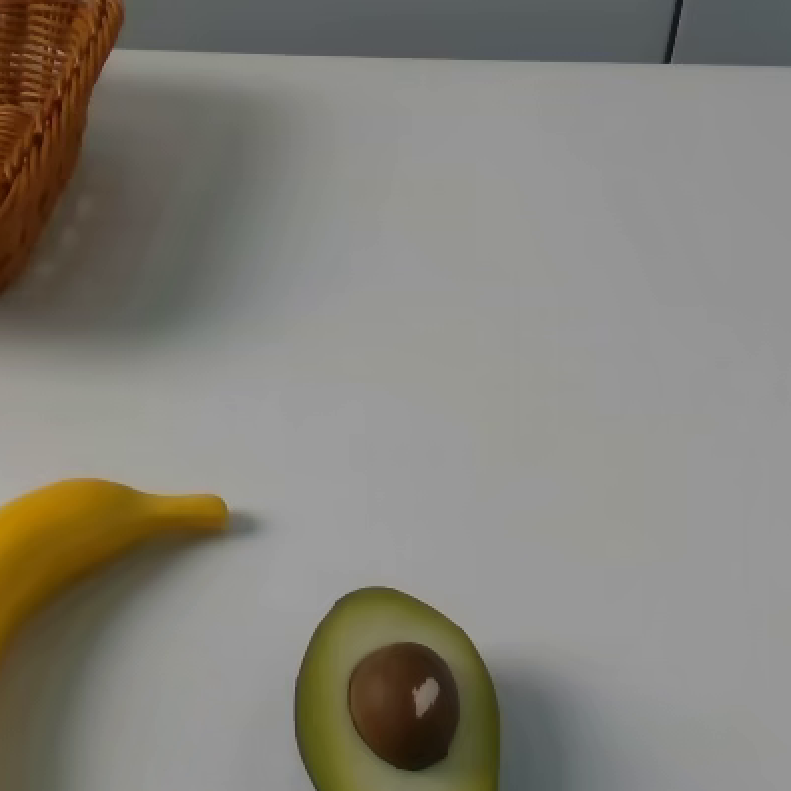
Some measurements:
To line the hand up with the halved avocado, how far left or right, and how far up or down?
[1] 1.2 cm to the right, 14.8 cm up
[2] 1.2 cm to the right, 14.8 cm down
2
